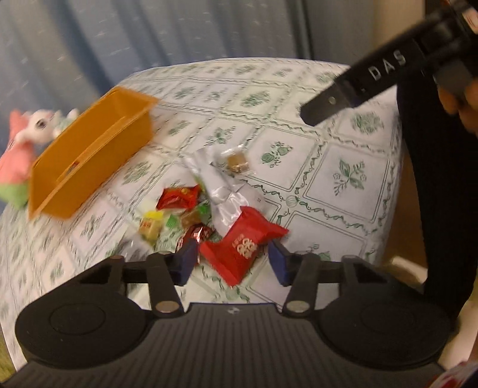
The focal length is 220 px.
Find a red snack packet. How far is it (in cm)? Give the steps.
Position in the image: (231, 256)
Edge pixels: (215, 269), (264, 217)
Apparent size = √((264 - 215)² + (269 - 217)²) = 71 px
Physical size ≈ 6.0 cm
Depth = focal length × physical size / apparent size = 220 × 6.0 / 71 = 18.6 cm
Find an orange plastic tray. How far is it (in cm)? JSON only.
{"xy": [120, 138], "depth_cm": 29.0}
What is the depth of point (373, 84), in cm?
8.8
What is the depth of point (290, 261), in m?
0.098
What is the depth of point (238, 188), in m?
0.220
